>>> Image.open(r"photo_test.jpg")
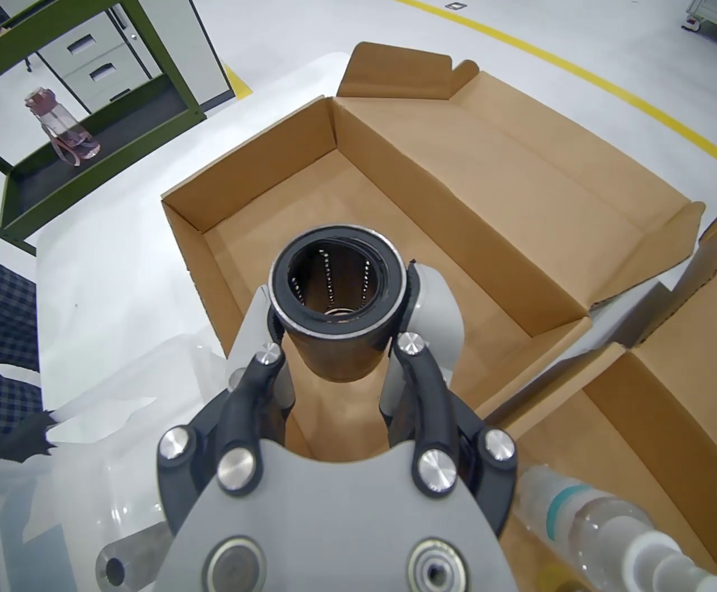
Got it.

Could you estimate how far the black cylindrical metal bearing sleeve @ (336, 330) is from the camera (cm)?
9.4

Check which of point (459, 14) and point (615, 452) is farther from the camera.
point (459, 14)

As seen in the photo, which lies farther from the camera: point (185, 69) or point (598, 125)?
point (185, 69)

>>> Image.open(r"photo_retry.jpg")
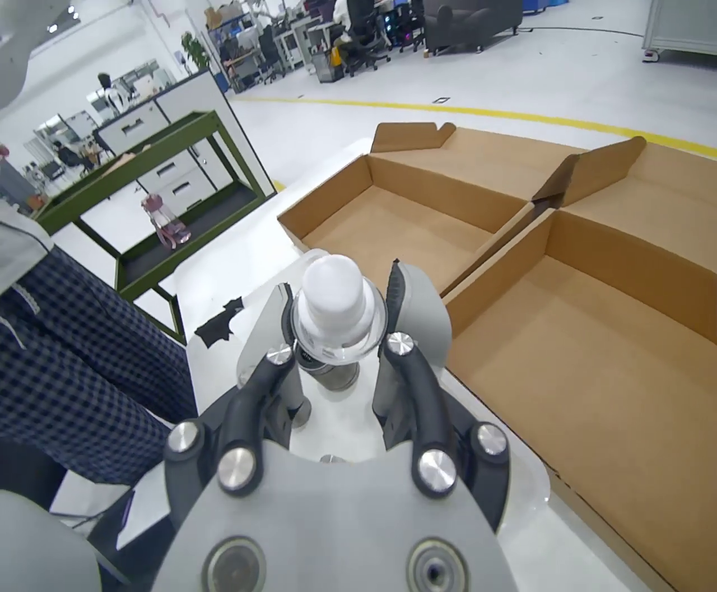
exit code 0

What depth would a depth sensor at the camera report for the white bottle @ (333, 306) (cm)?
8.5

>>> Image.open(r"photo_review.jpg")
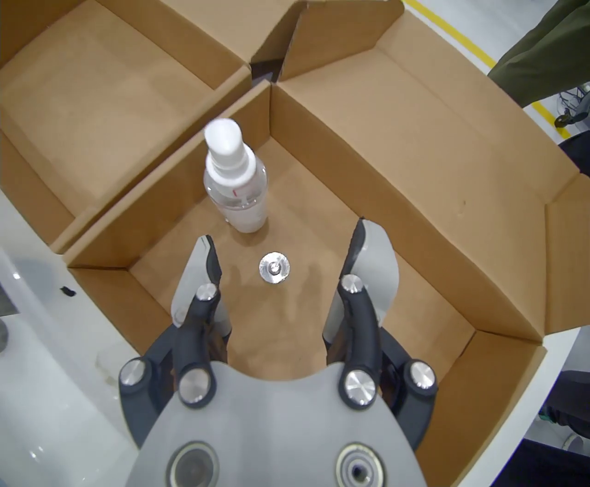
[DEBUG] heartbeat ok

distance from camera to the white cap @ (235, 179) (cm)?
11.5

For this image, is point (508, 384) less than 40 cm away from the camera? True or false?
true

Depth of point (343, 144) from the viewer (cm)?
18.1

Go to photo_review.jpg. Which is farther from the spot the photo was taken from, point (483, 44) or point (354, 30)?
point (483, 44)

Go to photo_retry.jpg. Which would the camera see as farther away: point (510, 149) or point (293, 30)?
point (293, 30)

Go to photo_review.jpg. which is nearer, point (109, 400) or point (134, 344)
point (134, 344)

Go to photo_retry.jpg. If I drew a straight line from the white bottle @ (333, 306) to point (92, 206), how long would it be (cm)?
104.5

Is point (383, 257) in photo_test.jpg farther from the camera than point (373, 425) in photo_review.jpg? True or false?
true

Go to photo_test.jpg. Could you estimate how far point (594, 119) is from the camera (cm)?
107.2

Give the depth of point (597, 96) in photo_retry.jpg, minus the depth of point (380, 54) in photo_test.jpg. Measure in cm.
129.1

